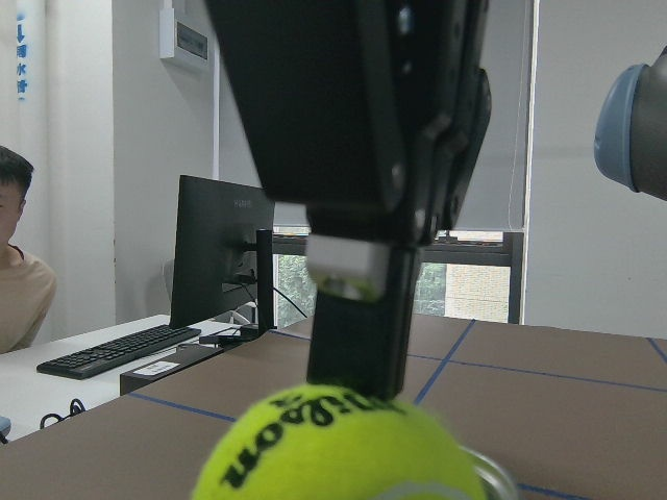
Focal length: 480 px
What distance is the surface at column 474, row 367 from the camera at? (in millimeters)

Roughly 889 mm.

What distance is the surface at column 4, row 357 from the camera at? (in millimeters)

Roughly 1199 mm.

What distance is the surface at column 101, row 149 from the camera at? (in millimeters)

Roughly 2188 mm.

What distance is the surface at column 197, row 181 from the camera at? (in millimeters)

Roughly 1007 mm.

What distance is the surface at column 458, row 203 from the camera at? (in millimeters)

Roughly 178 mm.

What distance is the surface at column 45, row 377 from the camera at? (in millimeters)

Roughly 1072 mm.

